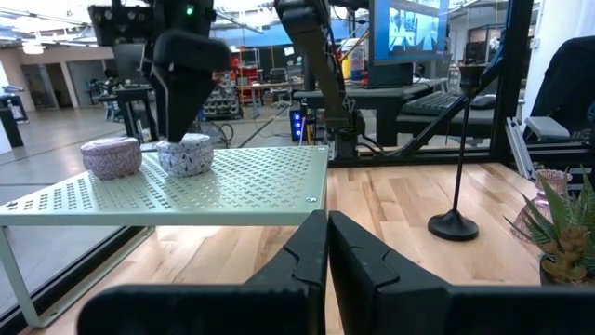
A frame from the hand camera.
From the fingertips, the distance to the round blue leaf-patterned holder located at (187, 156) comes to 11.8 inches.
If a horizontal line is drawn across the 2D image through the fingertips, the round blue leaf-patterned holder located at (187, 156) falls above it.
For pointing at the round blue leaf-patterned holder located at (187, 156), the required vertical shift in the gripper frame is down.
